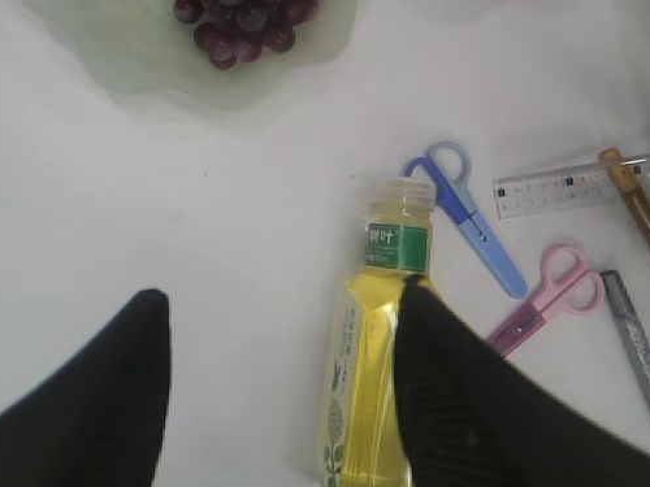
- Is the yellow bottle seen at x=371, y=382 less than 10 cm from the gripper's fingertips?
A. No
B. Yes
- A
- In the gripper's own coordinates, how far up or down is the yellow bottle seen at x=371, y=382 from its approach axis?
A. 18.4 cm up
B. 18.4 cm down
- B
